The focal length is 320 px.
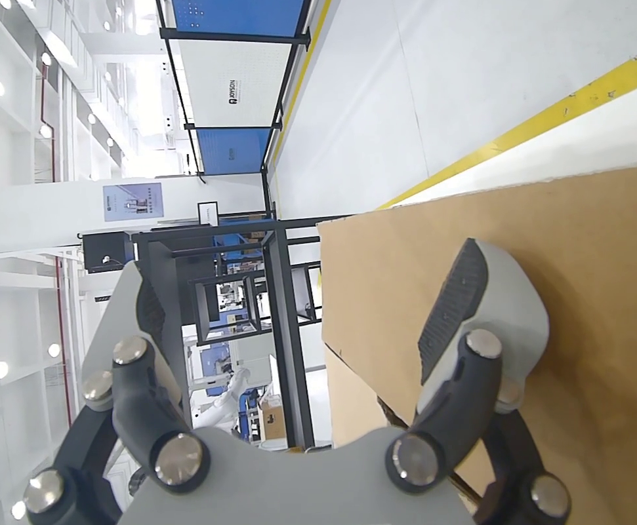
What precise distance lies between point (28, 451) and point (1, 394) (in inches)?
32.12

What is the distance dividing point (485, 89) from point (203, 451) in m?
1.28

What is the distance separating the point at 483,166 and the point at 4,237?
4.06 meters

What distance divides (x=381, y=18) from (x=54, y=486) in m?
2.00

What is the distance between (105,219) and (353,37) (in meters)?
2.83

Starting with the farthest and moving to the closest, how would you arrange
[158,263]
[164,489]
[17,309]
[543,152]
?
[17,309] > [158,263] > [543,152] > [164,489]

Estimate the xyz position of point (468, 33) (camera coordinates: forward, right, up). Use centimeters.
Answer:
(102.7, 53.6, 80.8)

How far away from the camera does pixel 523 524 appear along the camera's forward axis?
6.6cm

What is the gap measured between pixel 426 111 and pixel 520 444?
148.6 centimetres

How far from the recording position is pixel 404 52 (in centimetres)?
139.3

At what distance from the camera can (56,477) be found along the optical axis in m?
0.07

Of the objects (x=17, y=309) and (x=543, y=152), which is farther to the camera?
(x=17, y=309)

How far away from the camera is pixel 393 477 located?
0.197 ft

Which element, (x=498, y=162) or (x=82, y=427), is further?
(x=498, y=162)

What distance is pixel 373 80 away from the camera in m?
1.69

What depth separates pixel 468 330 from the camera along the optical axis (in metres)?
0.08

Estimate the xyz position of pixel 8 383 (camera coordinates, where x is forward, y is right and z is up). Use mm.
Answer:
(3725, -3701, -1469)

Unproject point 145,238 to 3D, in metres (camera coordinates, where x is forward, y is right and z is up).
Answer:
(0.692, -0.382, 0.047)

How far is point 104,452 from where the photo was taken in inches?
3.05

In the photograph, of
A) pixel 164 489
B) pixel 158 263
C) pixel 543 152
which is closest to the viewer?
pixel 164 489

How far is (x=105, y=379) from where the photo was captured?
0.08 m

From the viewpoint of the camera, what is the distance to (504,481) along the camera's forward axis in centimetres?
7.5
